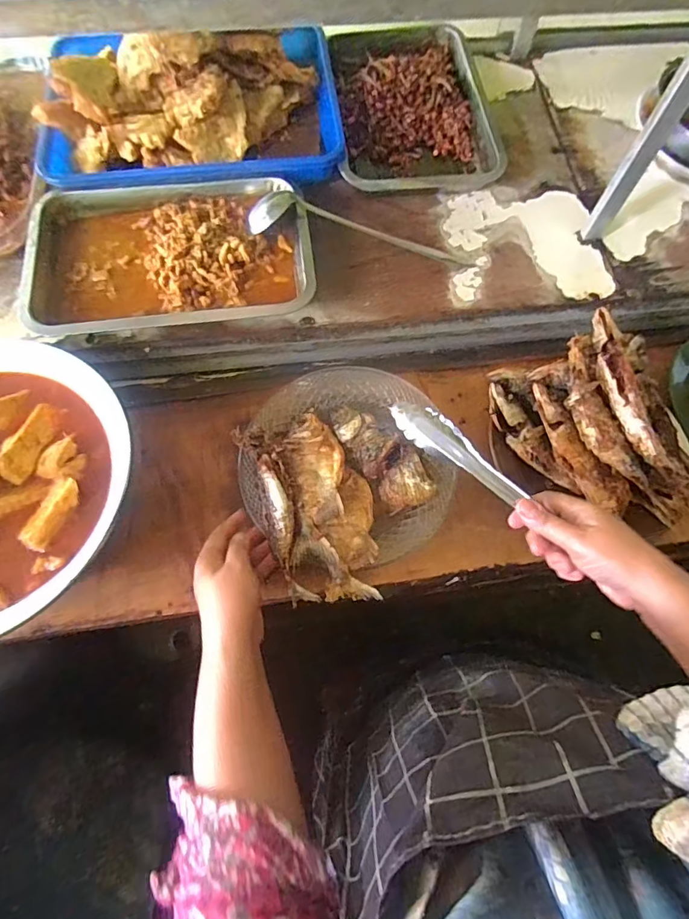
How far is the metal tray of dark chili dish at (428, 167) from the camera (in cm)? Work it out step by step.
Edges: (338, 166), (506, 166)
Physical span ≈ 22.3 cm
Apparent span = 506 − 338 = 168 px
Focal length ≈ 480 px
Depth = focal length × physical span ÷ apparent span = 480 × 22.3 ÷ 168 = 63.7 cm
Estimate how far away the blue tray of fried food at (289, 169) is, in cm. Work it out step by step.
Edges: (38, 135), (343, 131)
Physical span ≈ 37.1 cm
Apparent span = √((343 − 38)² + (135 − 131)²) = 305 px
Depth = focal length × physical span ÷ apparent span = 480 × 37.1 ÷ 305 = 58.4 cm
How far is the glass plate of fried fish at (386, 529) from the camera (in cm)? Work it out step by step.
Edges: (236, 468), (458, 470)
Physical span ≈ 22.5 cm
Apparent span = √((458 − 236)² + (470 − 468)²) = 222 px
Depth = focal length × physical span ÷ apparent span = 480 × 22.5 ÷ 222 = 48.6 cm
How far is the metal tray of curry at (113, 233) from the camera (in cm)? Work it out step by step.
Edges: (22, 268), (313, 250)
Physical span ≈ 32.9 cm
Apparent span = √((313 − 22)² + (268 − 250)²) = 292 px
Depth = focal length × physical span ÷ apparent span = 480 × 32.9 ÷ 292 = 54.1 cm
